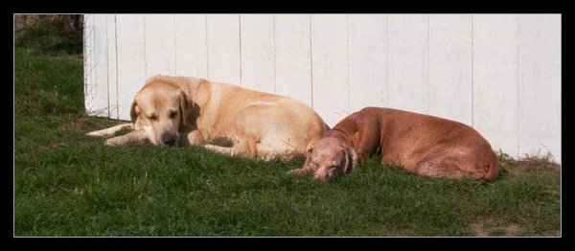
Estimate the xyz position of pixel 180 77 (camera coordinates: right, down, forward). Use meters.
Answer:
(-1.19, -0.54, 7.96)

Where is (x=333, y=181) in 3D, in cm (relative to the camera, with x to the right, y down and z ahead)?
(38, 47, 593)

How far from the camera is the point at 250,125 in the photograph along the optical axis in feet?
23.6

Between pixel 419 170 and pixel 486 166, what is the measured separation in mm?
558

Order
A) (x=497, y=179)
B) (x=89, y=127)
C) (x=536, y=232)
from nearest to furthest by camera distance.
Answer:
(x=536, y=232)
(x=497, y=179)
(x=89, y=127)

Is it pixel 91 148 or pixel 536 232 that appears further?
pixel 91 148

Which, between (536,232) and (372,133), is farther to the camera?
(372,133)

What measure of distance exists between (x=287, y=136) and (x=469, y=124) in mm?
1746

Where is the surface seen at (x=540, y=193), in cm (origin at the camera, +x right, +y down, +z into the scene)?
(196, 53, 552)

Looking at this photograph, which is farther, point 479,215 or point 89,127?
point 89,127

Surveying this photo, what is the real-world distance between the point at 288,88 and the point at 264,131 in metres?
1.00

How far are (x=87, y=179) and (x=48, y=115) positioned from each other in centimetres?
284

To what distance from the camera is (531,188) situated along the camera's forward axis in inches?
218

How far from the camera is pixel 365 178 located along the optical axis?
589 cm

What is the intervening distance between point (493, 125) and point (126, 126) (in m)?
3.98

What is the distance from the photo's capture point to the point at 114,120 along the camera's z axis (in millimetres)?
9125

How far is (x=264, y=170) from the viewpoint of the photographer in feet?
20.5

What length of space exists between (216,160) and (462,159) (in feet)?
7.04

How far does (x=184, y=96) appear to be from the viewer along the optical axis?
7.57m

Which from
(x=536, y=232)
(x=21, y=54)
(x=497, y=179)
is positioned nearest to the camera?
(x=536, y=232)

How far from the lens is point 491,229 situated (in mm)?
5004

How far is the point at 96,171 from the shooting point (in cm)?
599

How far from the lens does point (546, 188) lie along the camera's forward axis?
559 cm
